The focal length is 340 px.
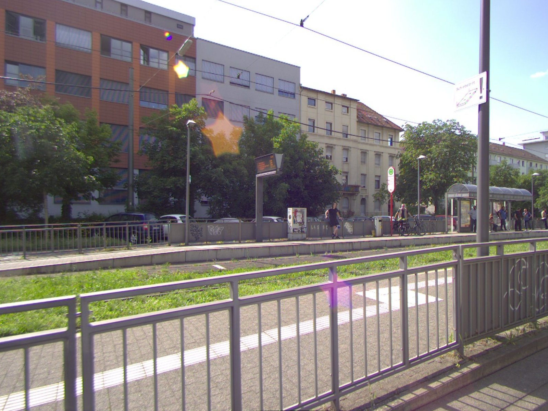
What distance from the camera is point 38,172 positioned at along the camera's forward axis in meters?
19.7

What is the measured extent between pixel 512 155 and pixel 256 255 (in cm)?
8740

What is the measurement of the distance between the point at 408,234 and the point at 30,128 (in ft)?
60.2

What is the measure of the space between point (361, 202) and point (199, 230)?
140 ft

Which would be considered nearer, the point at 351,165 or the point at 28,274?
the point at 28,274

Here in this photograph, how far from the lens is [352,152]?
5082 centimetres

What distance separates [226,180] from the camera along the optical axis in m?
23.0

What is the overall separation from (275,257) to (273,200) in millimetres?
17263

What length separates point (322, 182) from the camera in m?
29.6

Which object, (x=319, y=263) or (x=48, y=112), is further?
(x=48, y=112)

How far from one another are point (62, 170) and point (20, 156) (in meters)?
2.01

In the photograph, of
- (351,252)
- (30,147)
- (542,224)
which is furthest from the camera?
(542,224)

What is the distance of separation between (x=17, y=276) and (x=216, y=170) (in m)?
15.4

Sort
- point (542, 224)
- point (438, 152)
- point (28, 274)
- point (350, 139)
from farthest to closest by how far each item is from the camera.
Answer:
point (350, 139) → point (438, 152) → point (542, 224) → point (28, 274)

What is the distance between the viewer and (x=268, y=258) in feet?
35.2

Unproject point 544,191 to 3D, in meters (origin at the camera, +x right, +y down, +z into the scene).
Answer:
(40.81, -1.99, 48.56)

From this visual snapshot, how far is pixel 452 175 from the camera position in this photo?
128ft

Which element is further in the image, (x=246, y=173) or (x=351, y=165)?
(x=351, y=165)

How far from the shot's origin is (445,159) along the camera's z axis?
39.1 metres

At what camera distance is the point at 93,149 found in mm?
21551

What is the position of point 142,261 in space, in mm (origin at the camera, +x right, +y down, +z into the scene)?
(-3838, 1578, 10129)

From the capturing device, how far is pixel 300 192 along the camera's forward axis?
2973cm

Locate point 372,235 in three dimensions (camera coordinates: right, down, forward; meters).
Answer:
(4.67, 1.38, 15.71)
